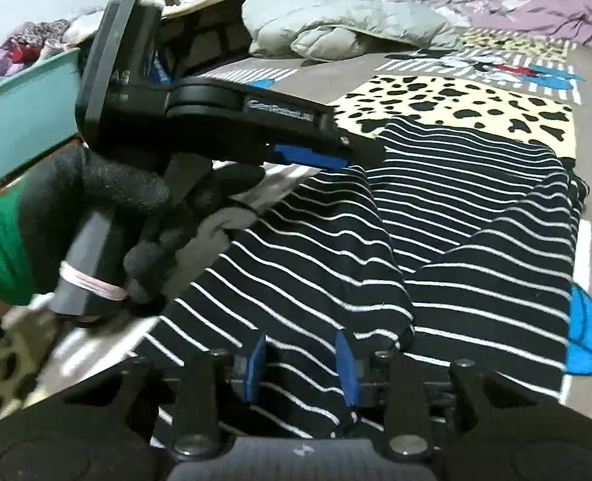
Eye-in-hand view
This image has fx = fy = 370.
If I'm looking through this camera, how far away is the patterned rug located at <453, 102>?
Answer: It's roughly 38.6 cm from the lens.
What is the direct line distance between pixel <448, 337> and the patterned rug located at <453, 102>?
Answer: The distance is about 34.4 cm.
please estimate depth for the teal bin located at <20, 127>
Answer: 88.6 cm or so.
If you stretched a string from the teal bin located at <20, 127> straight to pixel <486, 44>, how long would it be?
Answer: They're about 135.0 cm apart.
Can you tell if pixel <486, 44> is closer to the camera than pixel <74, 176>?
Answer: no
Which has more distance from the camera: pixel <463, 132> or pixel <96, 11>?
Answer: My answer is pixel <96, 11>.
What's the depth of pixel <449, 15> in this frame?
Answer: That's 92.8 cm.
